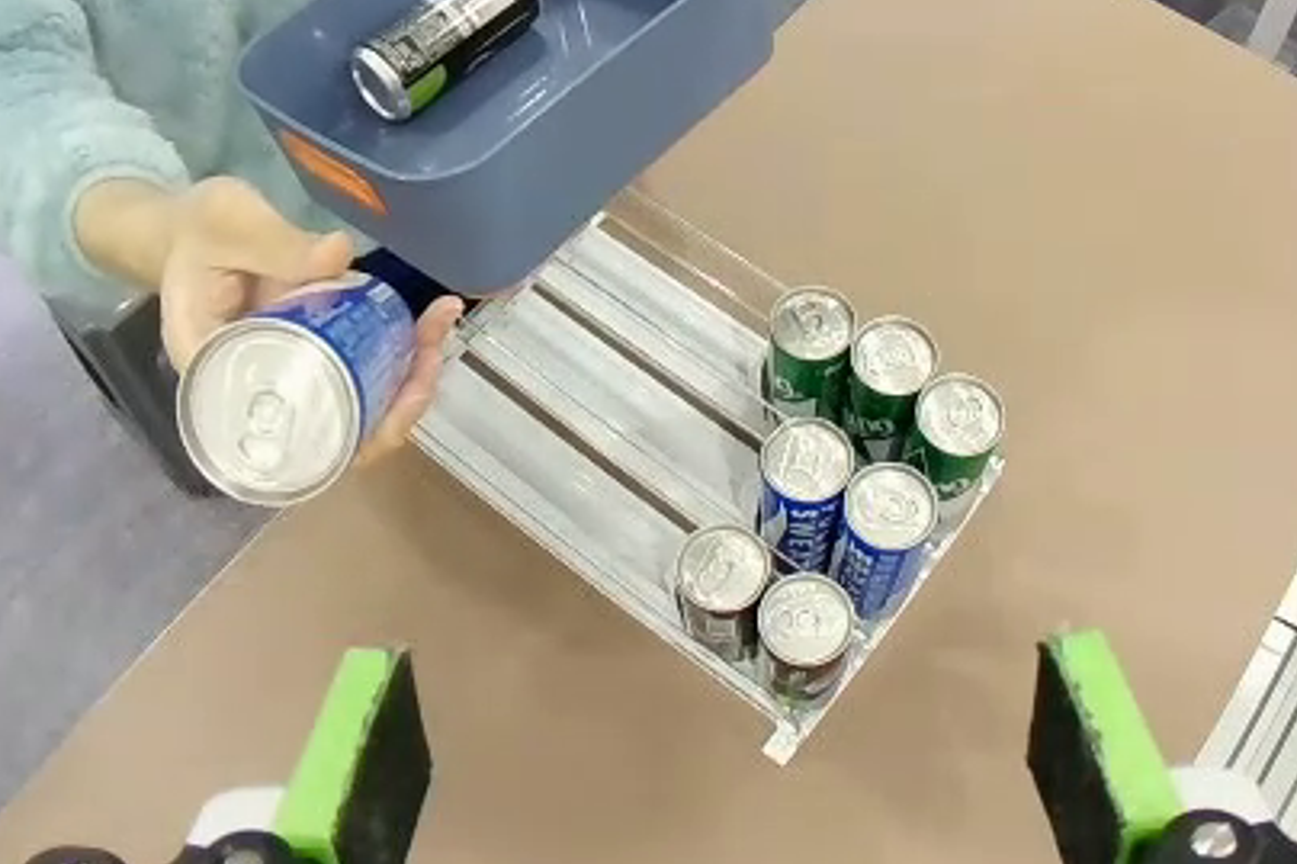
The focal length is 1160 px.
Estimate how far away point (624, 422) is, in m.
0.800
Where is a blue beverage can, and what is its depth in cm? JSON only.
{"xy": [807, 454], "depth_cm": 63.5}
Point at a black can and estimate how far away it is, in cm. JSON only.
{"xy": [463, 20], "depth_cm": 65.4}
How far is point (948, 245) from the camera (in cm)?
88.3
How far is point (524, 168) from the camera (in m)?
0.541
